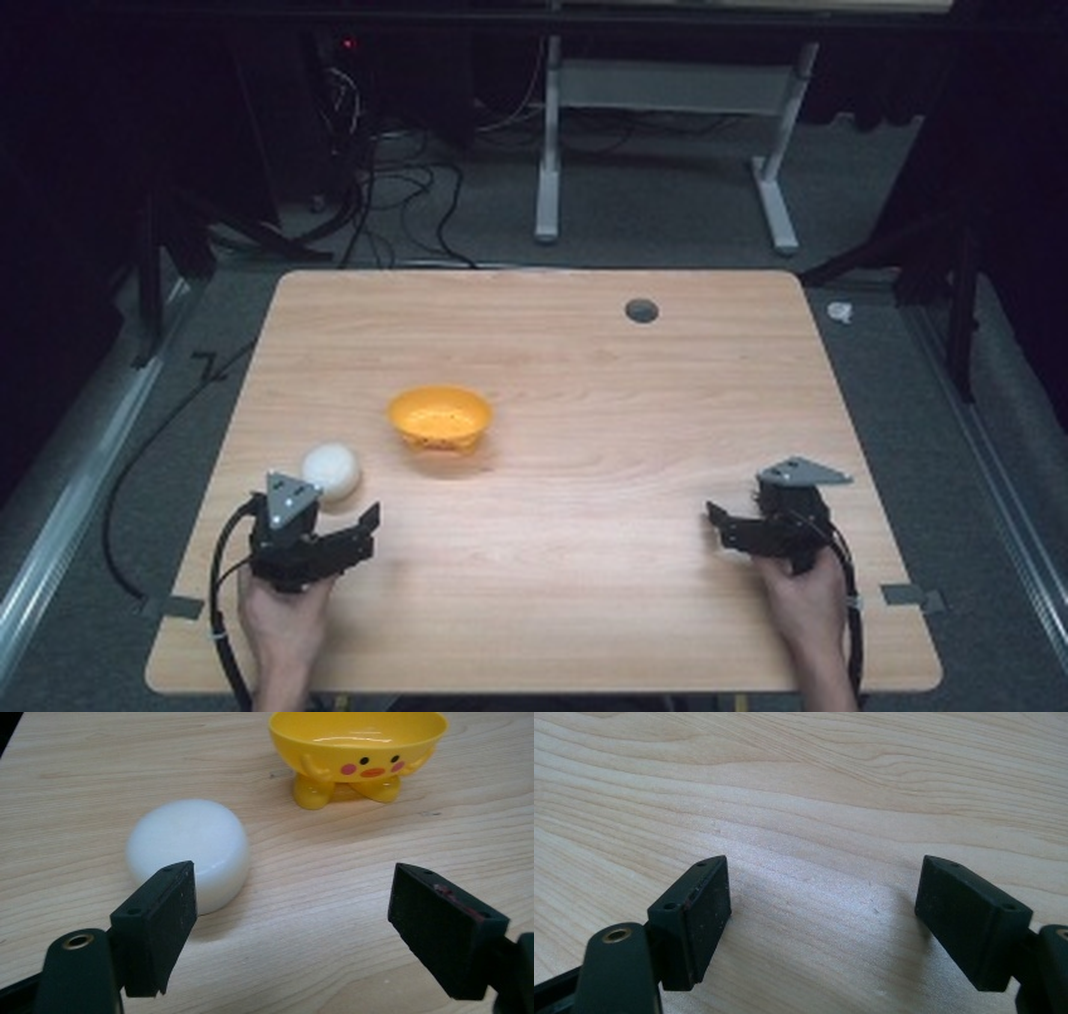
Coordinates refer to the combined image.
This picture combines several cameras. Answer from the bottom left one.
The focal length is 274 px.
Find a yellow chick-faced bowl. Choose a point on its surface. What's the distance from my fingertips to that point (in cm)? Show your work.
Where the fingertips would meet: pixel (290, 881), depth ≈ 11.4 cm
Yellow chick-faced bowl: pixel (358, 751), depth ≈ 16.6 cm
Forward = object depth - fingertip depth = 16.6 - 11.4 = 5.2 cm
Right of the fingertips ≈ 4.6 cm
Down from the fingertips ≈ -7.6 cm
Total distance = sqrt(forward^2 + right^2 + down^2) = sqrt(5.2^2 + 4.6^2 + (-7.6)^2) = 10.3 cm
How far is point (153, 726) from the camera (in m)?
0.279
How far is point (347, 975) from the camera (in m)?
0.140
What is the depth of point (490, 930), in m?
0.062
